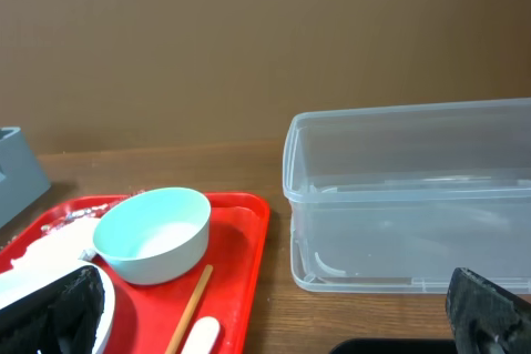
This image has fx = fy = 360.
### Horizontal alignment with the bowl seen at (151, 233) requires moving which way, left or right?
(A) right (B) left
B

### Before grasping, in my camera's picture, do I need to go up or down to point straight at the wooden chopstick?
(A) up (B) down
B

### Tell me how far into the scene the bowl seen at (151, 233) sits, measured from the camera.
(A) 1333 millimeters (B) 404 millimeters (C) 896 millimeters (D) 602 millimeters
B

### I want to know how far the wooden chopstick is from the camera.
(A) 333 millimeters (B) 181 millimeters (C) 99 millimeters (D) 610 millimeters
A

### Relative to where the hand is now, is the wooden chopstick left or right?
(A) left (B) right
A

